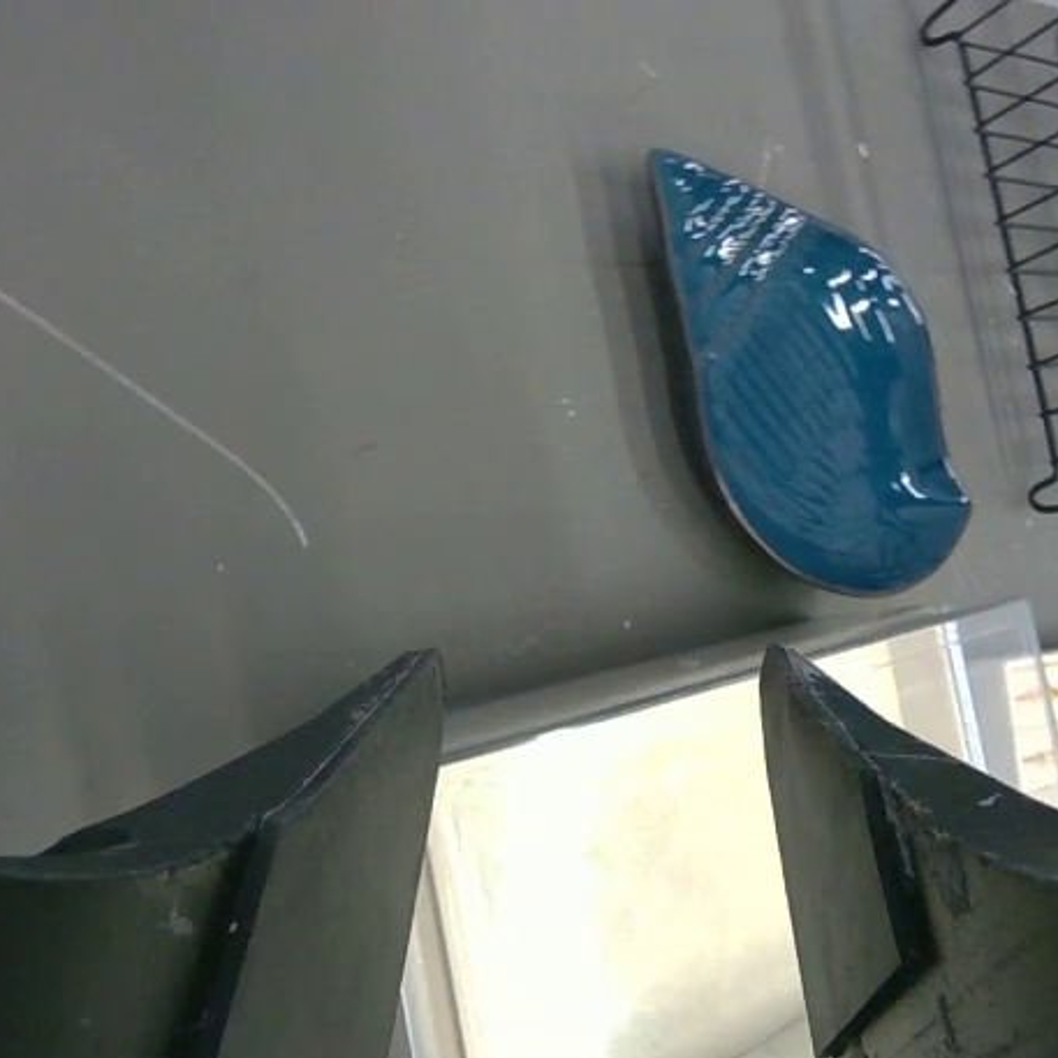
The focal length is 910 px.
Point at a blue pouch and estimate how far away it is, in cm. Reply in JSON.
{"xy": [813, 371], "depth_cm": 40.7}
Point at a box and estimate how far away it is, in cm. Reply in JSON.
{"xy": [605, 927], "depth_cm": 28.0}
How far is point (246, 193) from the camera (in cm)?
29.4
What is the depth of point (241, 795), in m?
0.087
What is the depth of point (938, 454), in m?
0.419
